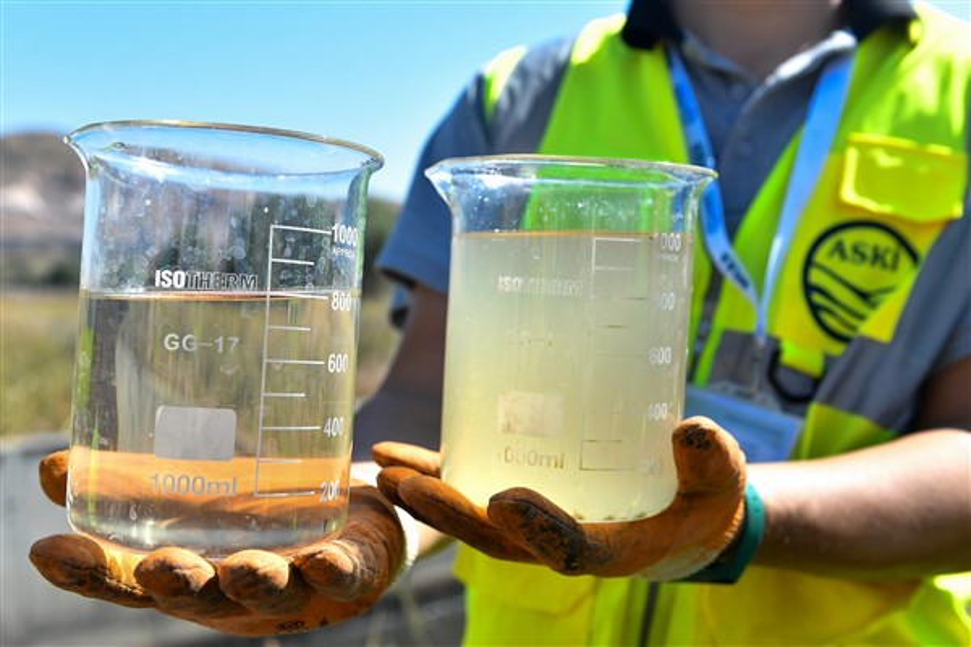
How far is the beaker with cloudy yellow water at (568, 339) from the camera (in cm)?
37.6
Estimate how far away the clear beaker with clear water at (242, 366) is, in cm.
33.0
